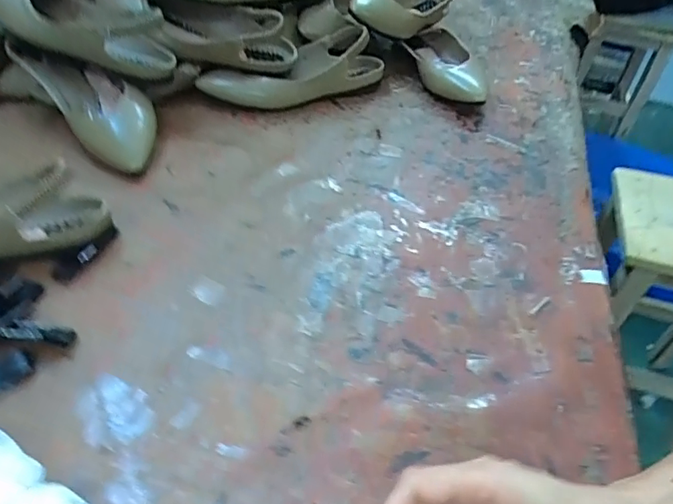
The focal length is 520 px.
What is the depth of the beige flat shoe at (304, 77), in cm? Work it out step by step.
Opposite edges: (197, 88), (368, 33)
True size parallel to the image plane ≈ 23.3 cm
Size in pixels = sqrt((368 - 197)^2 + (88 - 33)^2) = 180 px
Depth = focal length * true size / size in pixels = 520 * 23.3 / 180 = 67.3 cm
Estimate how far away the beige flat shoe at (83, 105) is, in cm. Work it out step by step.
Opposite edges: (4, 47), (155, 138)
True size parallel to the image plane ≈ 20.2 cm
Size in pixels = sqrt((155 - 4)^2 + (138 - 47)^2) = 176 px
Depth = focal length * true size / size in pixels = 520 * 20.2 / 176 = 59.7 cm
